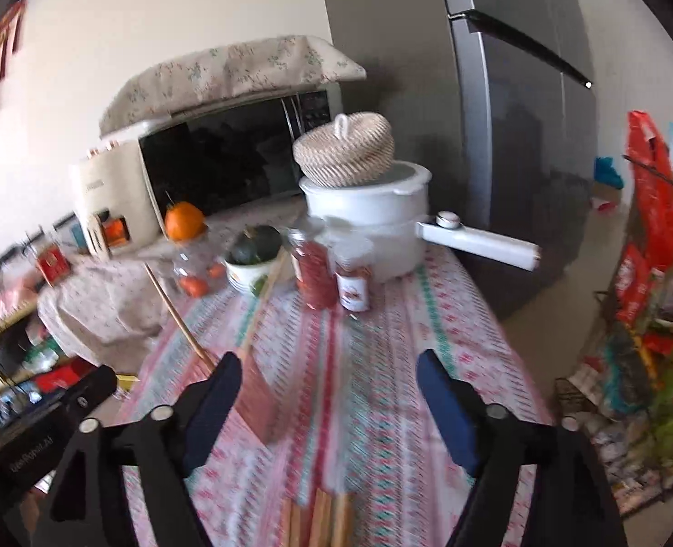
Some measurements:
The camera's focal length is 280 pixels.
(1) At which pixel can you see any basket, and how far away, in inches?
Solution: <255, 402>, 10.7 inches
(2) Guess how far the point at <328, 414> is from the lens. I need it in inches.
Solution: About 12.1 inches
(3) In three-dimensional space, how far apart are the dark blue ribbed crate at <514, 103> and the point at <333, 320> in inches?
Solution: Not in the image
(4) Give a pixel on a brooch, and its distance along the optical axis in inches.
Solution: Not visible
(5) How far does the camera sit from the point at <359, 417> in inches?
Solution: About 11.8 inches
